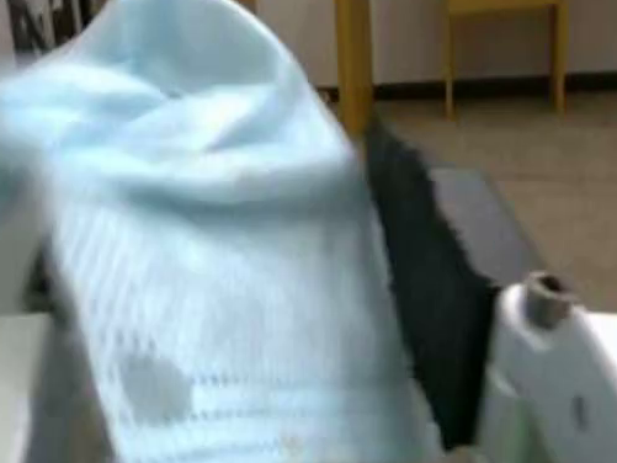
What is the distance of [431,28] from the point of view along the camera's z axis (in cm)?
225.1

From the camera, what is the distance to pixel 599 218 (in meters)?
1.35

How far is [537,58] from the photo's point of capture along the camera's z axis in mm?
2171

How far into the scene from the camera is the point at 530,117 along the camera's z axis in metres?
1.98

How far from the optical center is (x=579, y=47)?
2129 mm

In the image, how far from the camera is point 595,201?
142.0 centimetres

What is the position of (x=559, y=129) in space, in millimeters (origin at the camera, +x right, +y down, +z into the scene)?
(720, -227, 1854)

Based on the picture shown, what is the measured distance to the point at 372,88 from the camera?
2304mm

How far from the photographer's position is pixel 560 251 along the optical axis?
4.084 ft

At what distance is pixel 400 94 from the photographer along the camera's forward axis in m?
2.34
